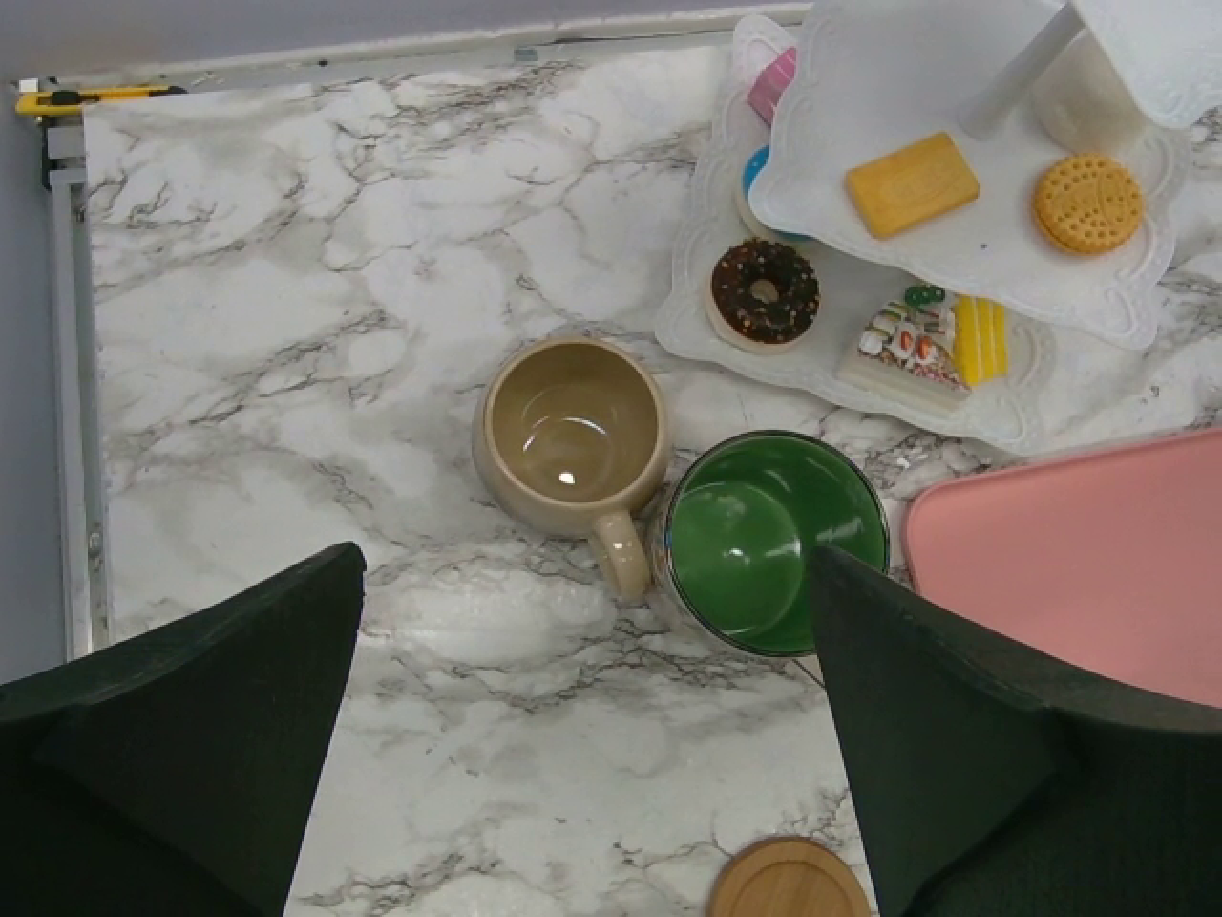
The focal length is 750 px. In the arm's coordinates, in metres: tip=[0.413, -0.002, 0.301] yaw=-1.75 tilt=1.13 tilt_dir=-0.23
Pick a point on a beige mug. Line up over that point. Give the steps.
Beige mug: pixel (569, 449)
Where the gripper would land: (553, 627)
Error right in the picture ≈ 0.007 m
Error up in the picture ≈ 0.098 m
Picture right, in the arm's axes = (cos(yaw), sin(yaw)) = (cos(-1.75), sin(-1.75)) = (-0.178, -0.984)
Picture up, in the arm's axes = (-sin(yaw), cos(yaw)) = (0.984, -0.178)
Move = error right * picture right + error up * picture up = 0.007 * (-0.178, -0.984) + 0.098 * (0.984, -0.178) = (0.095, -0.024) m
New position = tip + move = (0.413, -0.002) + (0.095, -0.024) = (0.508, -0.026) m
Distance to move = sqrt(0.095^2 + (-0.024)^2) = 0.098 m
Lined up already (within 0.02 m)? 0.098 >= 0.02, so no
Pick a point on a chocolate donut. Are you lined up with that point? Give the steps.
Chocolate donut: pixel (766, 287)
Where the gripper would land: (553, 627)
Error right in the picture ≈ 0.123 m
Error up in the picture ≈ 0.198 m
Picture right, in the arm's axes = (cos(yaw), sin(yaw)) = (cos(-1.75), sin(-1.75)) = (-0.178, -0.984)
Picture up, in the arm's axes = (-sin(yaw), cos(yaw)) = (0.984, -0.178)
Move = error right * picture right + error up * picture up = 0.123 * (-0.178, -0.984) + 0.198 * (0.984, -0.178) = (0.173, -0.156) m
New position = tip + move = (0.413, -0.002) + (0.173, -0.156) = (0.586, -0.158) m
Distance to move = sqrt(0.173^2 + (-0.156)^2) = 0.233 m
Lined up (within 0.02 m)? 0.233 >= 0.02, so no
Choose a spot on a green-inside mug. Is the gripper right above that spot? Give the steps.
Green-inside mug: pixel (770, 495)
Where the gripper would land: (553, 627)
Error right in the picture ≈ 0.115 m
Error up in the picture ≈ 0.068 m
Picture right, in the arm's axes = (cos(yaw), sin(yaw)) = (cos(-1.75), sin(-1.75)) = (-0.178, -0.984)
Picture up, in the arm's axes = (-sin(yaw), cos(yaw)) = (0.984, -0.178)
Move = error right * picture right + error up * picture up = 0.115 * (-0.178, -0.984) + 0.068 * (0.984, -0.178) = (0.046, -0.125) m
New position = tip + move = (0.413, -0.002) + (0.046, -0.125) = (0.459, -0.127) m
Distance to move = sqrt(0.046^2 + (-0.125)^2) = 0.133 m
Lined up (within 0.02 m)? 0.133 >= 0.02, so no
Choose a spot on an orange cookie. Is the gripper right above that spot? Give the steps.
Orange cookie: pixel (1089, 199)
Where the gripper would land: (553, 627)
Error right in the picture ≈ 0.241 m
Error up in the picture ≈ 0.188 m
Picture right, in the arm's axes = (cos(yaw), sin(yaw)) = (cos(-1.75), sin(-1.75)) = (-0.178, -0.984)
Picture up, in the arm's axes = (-sin(yaw), cos(yaw)) = (0.984, -0.178)
Move = error right * picture right + error up * picture up = 0.241 * (-0.178, -0.984) + 0.188 * (0.984, -0.178) = (0.142, -0.271) m
New position = tip + move = (0.413, -0.002) + (0.142, -0.271) = (0.555, -0.273) m
Distance to move = sqrt(0.142^2 + (-0.271)^2) = 0.306 m
Lined up (within 0.02 m)? 0.306 >= 0.02, so no
